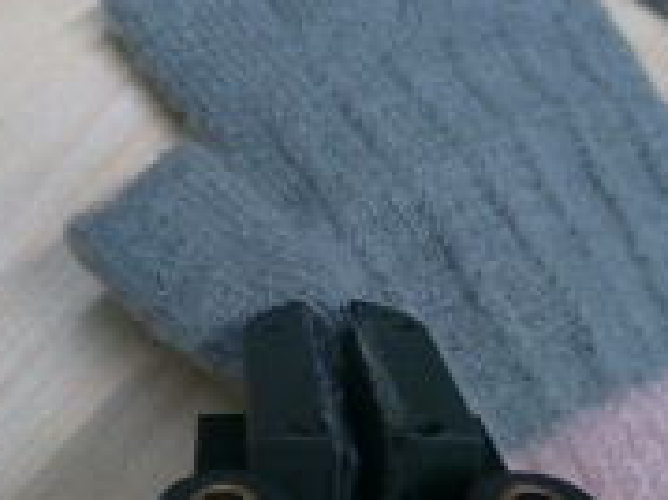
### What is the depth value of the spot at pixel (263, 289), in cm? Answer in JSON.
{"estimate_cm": 10.5}

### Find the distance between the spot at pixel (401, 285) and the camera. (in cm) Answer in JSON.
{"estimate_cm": 11.6}

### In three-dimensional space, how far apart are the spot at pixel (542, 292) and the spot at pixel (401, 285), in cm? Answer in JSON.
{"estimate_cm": 2.2}

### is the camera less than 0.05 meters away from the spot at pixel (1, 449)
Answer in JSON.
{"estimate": false}

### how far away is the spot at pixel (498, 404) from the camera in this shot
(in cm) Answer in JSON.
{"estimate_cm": 10.8}

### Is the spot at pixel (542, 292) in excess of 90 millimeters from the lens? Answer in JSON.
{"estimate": true}

